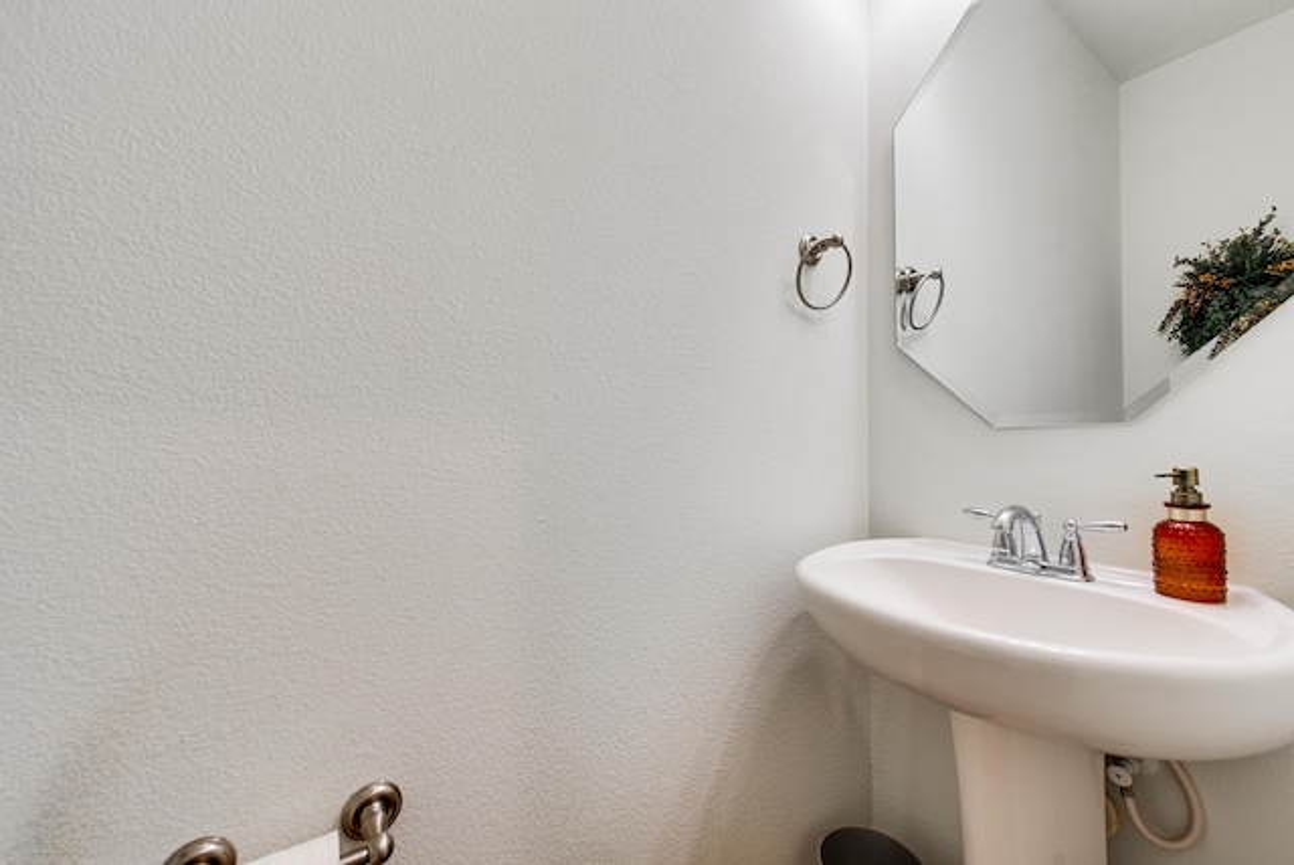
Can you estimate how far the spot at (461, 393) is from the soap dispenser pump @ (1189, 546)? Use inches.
Approximately 38.2 inches
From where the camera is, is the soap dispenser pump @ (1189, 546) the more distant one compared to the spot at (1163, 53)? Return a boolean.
False
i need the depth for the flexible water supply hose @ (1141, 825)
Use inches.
Approximately 33.2 inches
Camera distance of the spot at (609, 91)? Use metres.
Approximately 0.880 metres
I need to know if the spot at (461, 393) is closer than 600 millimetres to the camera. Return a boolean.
False
